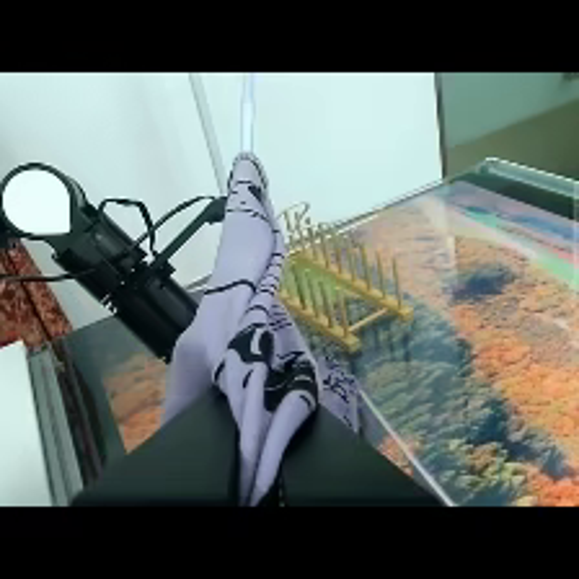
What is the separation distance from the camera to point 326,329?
0.97 m

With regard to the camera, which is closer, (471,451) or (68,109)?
(471,451)

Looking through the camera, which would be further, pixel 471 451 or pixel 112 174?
pixel 112 174

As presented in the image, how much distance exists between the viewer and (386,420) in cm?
76.4

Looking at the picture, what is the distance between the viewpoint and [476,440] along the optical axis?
69.9cm

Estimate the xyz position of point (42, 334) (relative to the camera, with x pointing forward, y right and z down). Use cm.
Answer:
(145.0, -51.0, 3.5)

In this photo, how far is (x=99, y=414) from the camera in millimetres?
919

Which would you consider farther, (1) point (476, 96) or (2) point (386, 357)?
(1) point (476, 96)

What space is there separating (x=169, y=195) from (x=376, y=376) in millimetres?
876

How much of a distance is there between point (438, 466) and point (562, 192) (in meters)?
0.83

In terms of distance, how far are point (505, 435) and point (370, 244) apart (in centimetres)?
61.1

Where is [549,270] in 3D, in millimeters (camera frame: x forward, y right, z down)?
(990, 497, -84)

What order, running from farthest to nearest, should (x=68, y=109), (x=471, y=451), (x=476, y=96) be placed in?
(x=476, y=96)
(x=68, y=109)
(x=471, y=451)

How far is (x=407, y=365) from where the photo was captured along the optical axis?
85.1 centimetres

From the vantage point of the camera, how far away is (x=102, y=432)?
2.878 feet

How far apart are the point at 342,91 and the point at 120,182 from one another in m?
0.60

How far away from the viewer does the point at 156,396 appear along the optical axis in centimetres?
92.7

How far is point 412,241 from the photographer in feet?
3.93

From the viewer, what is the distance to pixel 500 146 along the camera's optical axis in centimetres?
272.2

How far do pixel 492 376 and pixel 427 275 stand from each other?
1.032 ft

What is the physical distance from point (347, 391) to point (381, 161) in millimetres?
998

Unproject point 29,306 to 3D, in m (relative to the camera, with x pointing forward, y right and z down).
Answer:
(1.432, -0.534, -0.034)

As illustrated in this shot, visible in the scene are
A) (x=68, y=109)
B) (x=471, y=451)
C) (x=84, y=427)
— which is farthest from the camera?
(x=68, y=109)
